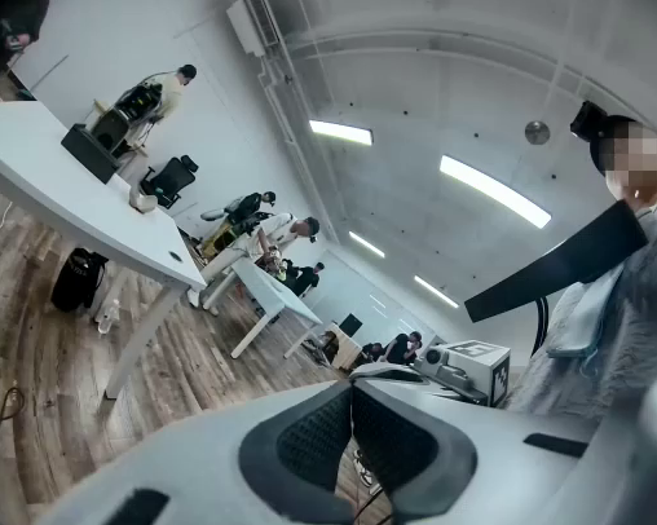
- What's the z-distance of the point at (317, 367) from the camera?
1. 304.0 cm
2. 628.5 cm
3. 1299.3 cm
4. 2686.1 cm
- 1
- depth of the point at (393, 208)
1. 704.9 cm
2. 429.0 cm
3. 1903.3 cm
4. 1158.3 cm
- 2
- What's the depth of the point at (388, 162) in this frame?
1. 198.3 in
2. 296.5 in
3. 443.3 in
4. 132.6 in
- 4
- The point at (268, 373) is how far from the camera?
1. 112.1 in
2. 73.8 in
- 2
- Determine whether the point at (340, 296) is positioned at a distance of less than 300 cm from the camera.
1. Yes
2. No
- 2
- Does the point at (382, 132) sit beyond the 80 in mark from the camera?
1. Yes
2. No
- 1
